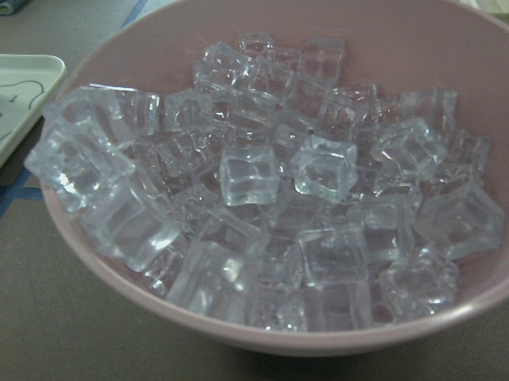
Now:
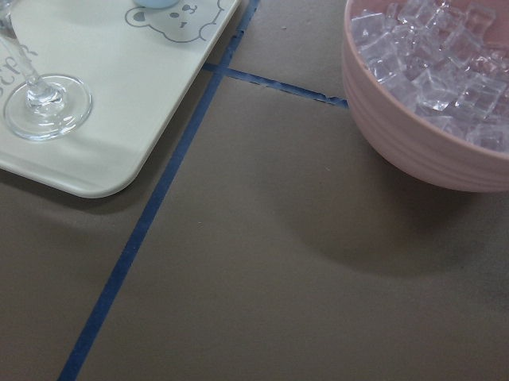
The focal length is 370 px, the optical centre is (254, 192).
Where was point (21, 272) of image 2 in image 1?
out of view
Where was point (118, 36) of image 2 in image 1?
out of view
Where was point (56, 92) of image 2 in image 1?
out of view
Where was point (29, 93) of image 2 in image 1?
out of view
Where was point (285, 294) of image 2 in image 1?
out of view
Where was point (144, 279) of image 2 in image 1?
out of view
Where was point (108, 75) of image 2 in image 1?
out of view
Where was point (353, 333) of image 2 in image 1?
out of view
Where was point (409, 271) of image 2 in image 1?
out of view
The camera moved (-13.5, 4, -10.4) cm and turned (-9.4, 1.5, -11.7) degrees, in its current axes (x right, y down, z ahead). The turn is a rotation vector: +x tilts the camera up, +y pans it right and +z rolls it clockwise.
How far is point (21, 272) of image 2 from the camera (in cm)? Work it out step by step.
Same point in image 1: out of view, so can't triangulate
Estimated depth ≈ 24.7 cm
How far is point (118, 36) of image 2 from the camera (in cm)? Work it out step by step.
Same point in image 1: out of view, so can't triangulate
Estimated depth ≈ 35.8 cm
